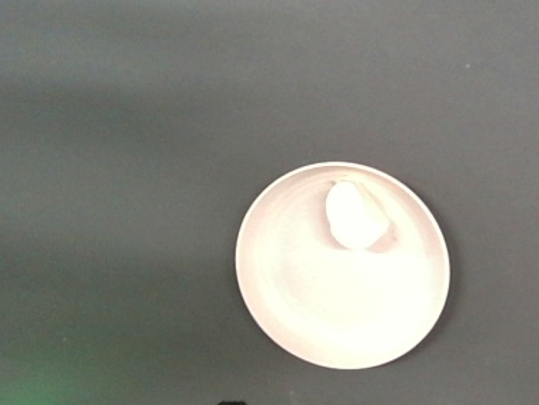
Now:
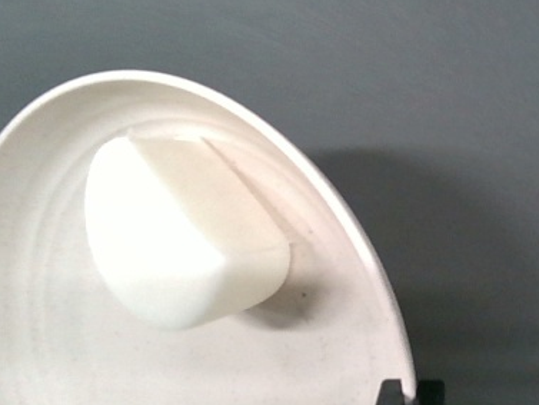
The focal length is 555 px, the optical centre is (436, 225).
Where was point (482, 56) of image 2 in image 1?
[455, 137]
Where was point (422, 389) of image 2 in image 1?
on the gripper
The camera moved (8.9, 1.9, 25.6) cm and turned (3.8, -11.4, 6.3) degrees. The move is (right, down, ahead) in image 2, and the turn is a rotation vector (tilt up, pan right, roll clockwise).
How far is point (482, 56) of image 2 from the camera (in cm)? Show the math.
In image 1: (455, 137)
Lens distortion: small
Corrected for the turn = (455, 137) rotated by (-3.8, 11.4, -6.3) degrees = (559, 165)
Disparity in y = 165 - 56 = 109 px
Pixels from centre = 165 - 225 = -60 px
Depth = (focal length × move down - pixels from centre × move ahead) / disparity = (555 × 1.9 - (-60) × 25.6) / 109 = (1054.5 - (-1536)) / 109 = 2590.5 / 109 = 23.8 cm
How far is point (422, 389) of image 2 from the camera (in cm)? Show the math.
In image 1: it moves with the camera, so can't triangulate
Depth ≈ 15.4 cm
